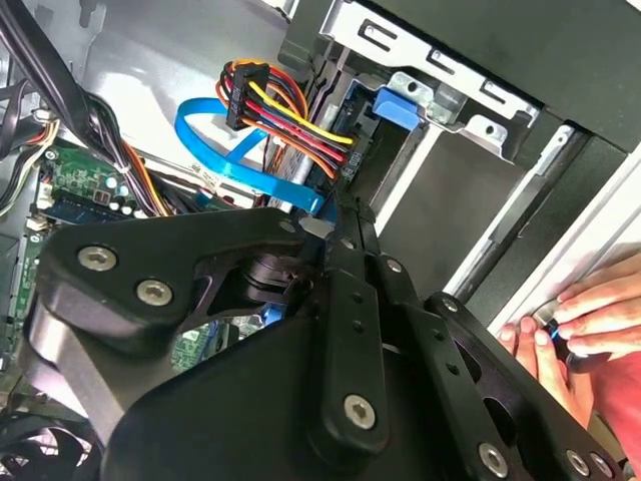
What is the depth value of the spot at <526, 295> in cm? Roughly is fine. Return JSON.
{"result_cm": 41}
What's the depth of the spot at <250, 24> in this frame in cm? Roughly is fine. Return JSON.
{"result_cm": 27}
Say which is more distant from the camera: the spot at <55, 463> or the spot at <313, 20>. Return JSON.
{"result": "spot at <55, 463>"}
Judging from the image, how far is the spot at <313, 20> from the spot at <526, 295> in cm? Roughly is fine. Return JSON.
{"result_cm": 38}
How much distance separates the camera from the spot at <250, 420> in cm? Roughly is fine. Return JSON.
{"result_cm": 6}
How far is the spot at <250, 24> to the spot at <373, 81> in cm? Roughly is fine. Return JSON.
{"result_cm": 16}
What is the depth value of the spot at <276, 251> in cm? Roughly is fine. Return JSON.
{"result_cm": 11}
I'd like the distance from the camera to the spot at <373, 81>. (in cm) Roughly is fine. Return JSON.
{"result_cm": 15}
